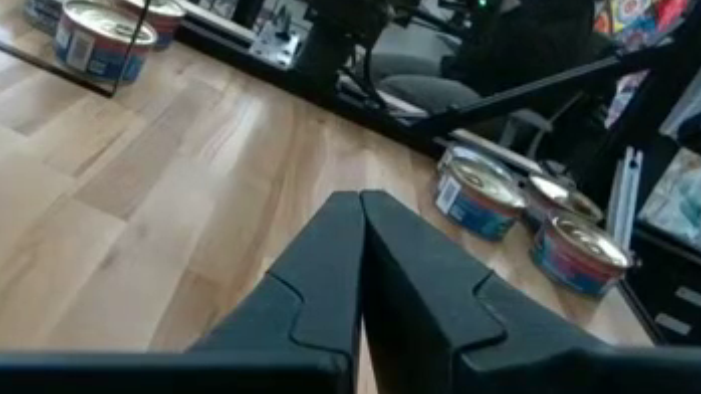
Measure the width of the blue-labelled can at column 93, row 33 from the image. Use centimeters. 7.7
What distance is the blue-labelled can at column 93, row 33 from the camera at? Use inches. 21.6
